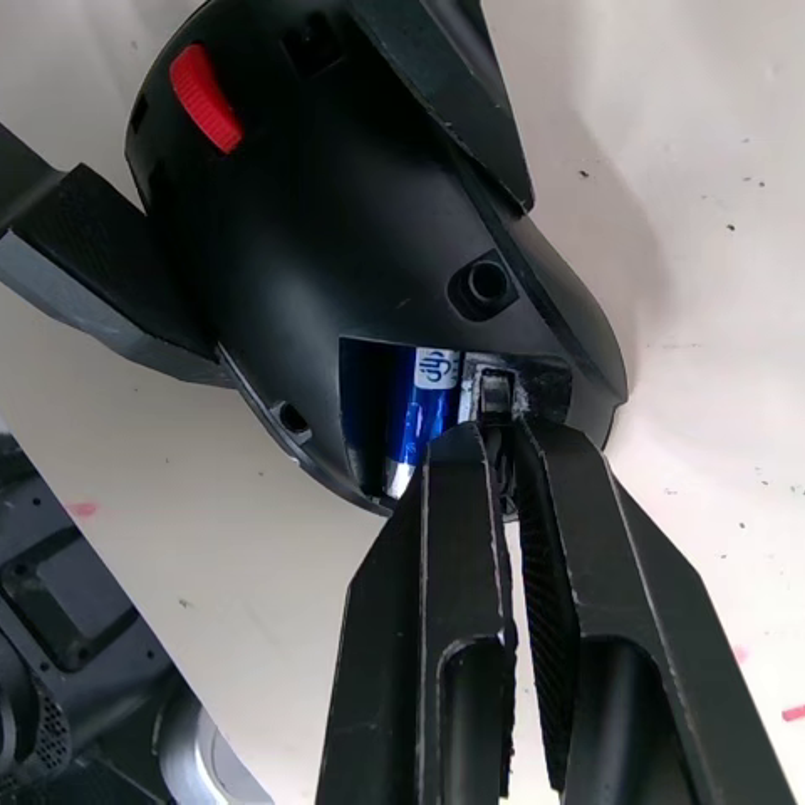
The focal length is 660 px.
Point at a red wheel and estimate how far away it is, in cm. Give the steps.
Location: (207, 93)
Opposite edges: (181, 53), (228, 153)
Apparent span = sqrt((228 - 181)**2 + (153 - 53)**2) = 110 px
True span ~ 1.7 cm
Distance = focal length * true span / apparent span = 660 * 1.7 / 110 = 10.2 cm
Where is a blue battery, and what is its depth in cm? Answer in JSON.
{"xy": [418, 413], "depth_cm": 10.9}
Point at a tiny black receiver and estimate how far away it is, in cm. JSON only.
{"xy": [492, 388], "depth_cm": 10.3}
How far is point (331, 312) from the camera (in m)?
0.099
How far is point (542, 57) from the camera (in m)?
0.109
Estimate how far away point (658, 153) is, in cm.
10.8
